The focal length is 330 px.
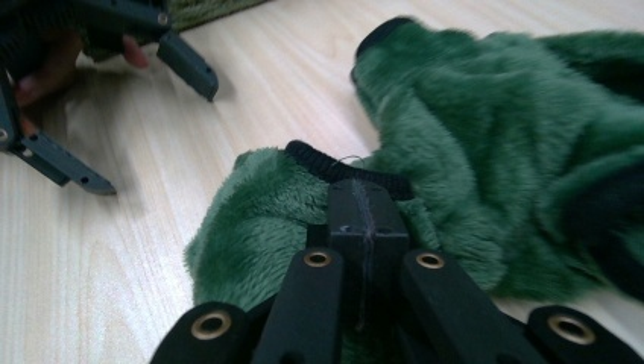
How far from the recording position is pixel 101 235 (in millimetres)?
165

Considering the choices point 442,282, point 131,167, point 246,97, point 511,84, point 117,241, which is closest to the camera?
point 442,282

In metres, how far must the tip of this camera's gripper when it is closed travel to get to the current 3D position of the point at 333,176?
0.010

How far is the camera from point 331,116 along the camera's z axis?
19.3cm

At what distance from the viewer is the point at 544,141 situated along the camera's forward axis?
0.108 metres

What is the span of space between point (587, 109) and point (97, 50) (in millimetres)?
291

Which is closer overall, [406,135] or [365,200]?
[365,200]

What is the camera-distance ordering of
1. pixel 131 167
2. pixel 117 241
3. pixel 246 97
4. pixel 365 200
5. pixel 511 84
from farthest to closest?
1. pixel 246 97
2. pixel 131 167
3. pixel 117 241
4. pixel 511 84
5. pixel 365 200

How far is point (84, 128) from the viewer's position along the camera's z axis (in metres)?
0.212

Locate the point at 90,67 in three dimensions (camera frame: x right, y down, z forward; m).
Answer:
(-0.177, -0.088, 0.251)

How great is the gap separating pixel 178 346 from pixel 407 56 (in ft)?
0.480

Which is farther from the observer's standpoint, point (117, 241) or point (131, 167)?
point (131, 167)

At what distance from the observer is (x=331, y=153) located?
17.8 centimetres

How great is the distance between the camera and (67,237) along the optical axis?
0.167 metres

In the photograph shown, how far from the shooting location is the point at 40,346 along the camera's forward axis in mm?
138

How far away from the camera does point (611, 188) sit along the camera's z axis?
0.295 feet

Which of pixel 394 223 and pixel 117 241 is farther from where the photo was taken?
pixel 117 241

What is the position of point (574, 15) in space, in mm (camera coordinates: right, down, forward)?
(172, -113, 222)

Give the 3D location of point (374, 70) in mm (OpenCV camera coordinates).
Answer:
(26, -54, 160)

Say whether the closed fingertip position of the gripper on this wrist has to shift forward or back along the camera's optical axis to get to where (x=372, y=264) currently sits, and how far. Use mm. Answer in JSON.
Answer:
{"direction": "back", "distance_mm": 35}

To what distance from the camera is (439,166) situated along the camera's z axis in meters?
0.116

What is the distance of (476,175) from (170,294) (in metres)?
0.135

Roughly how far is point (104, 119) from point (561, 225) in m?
0.252

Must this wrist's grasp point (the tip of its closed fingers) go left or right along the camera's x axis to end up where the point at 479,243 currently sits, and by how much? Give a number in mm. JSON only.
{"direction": "right", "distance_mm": 44}

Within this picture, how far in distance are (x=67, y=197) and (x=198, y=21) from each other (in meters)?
0.162

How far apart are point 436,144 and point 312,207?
0.051 meters

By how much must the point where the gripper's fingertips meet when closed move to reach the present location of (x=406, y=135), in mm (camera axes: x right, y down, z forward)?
(23, -24, 10)
